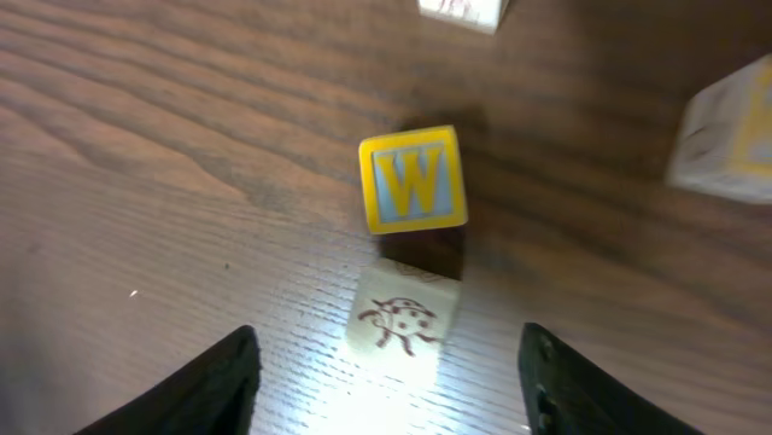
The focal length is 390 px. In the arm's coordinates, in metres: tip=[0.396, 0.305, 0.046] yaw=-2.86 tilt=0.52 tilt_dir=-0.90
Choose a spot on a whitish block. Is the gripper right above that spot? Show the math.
Whitish block: pixel (721, 157)
Where the gripper would land: (399, 334)
Gap right in the image ≈ 0.089 m
Gap up in the image ≈ 0.052 m
Image right, in the arm's axes = (cos(yaw), sin(yaw)) = (cos(-2.86), sin(-2.86)) = (-0.961, -0.278)
Image up, in the arm's axes = (-sin(yaw), cos(yaw)) = (0.278, -0.961)
Move = gap right × image right + gap up × image up = 0.089 × (-0.961, -0.278) + 0.052 × (0.278, -0.961) = (-0.071, -0.075) m
Target = tip + move = (0.396, 0.305) + (-0.071, -0.075) = (0.325, 0.230) m
Distance to move = √((-0.071)² + (-0.075)²) = 0.103 m
Lined up (within 0.02 m)? 0.103 ≥ 0.02, so no
